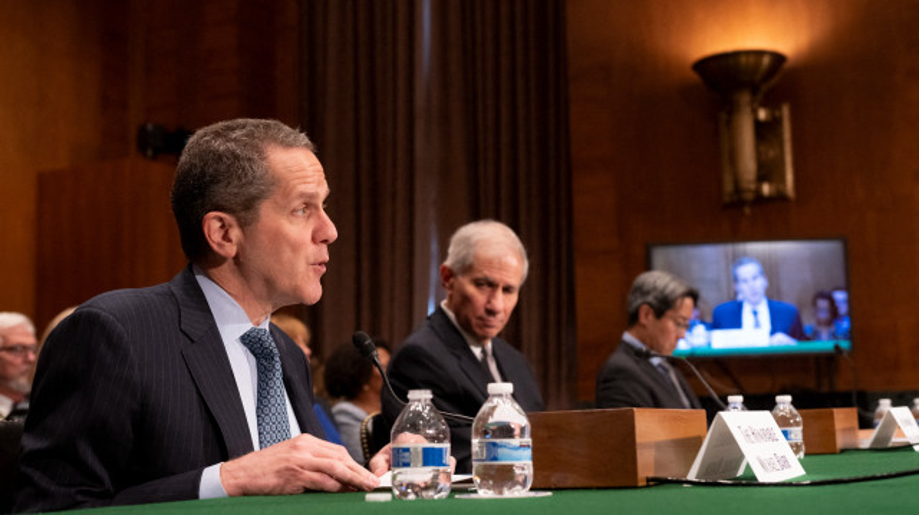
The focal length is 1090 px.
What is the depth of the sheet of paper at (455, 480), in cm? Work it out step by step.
Edges: (379, 480), (472, 475)
Real span across the line of sight ≈ 16.8 cm
Span in pixels = √((472 - 379)² + (480 - 475)²) = 93 px
Depth = focal length · real span / span in pixels = 1090 · 16.8 / 93 = 196.9 cm
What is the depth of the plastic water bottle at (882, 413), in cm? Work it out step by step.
Edges: (886, 398), (877, 426)
Real span across the line of sight ≈ 9.4 cm
Span in pixels = √((886 - 877)² + (426 - 398)²) = 29 px
Depth = focal length · real span / span in pixels = 1090 · 9.4 / 29 = 353.3 cm
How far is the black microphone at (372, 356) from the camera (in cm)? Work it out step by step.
Edges: (353, 333), (468, 423)
Real span across the line of sight ≈ 28.1 cm
Span in pixels = √((468 - 353)² + (423 - 333)²) = 146 px
Depth = focal length · real span / span in pixels = 1090 · 28.1 / 146 = 209.8 cm
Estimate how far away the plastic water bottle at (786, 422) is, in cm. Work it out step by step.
Edges: (776, 395), (804, 455)
Real span across the line of sight ≈ 17.7 cm
Span in pixels = √((804 - 776)² + (455 - 395)²) = 66 px
Depth = focal length · real span / span in pixels = 1090 · 17.7 / 66 = 292.3 cm
